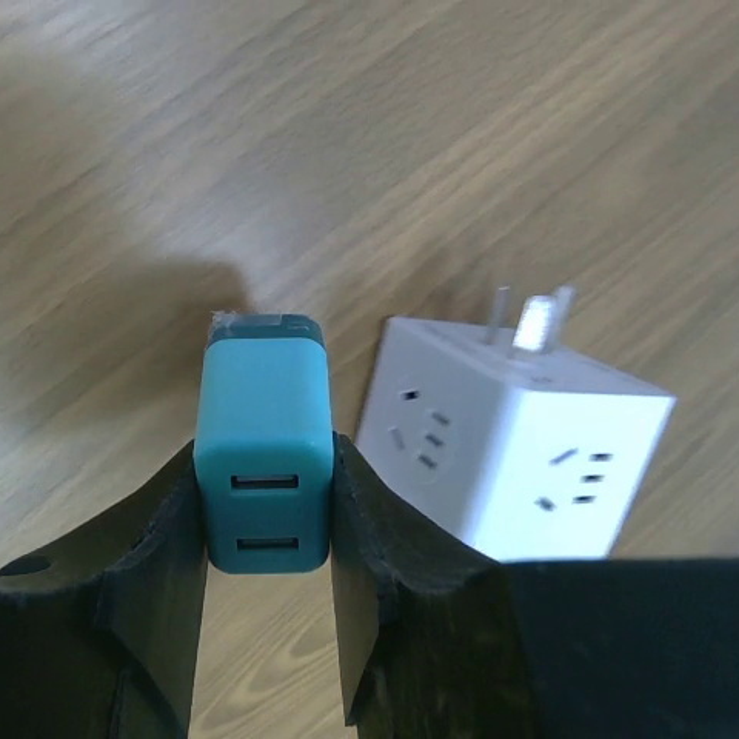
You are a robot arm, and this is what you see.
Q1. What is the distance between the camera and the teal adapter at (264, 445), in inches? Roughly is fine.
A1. The teal adapter at (264, 445) sits about 4 inches away.

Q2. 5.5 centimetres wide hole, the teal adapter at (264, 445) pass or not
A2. yes

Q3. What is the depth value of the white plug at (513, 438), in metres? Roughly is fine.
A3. Close to 0.14 metres.

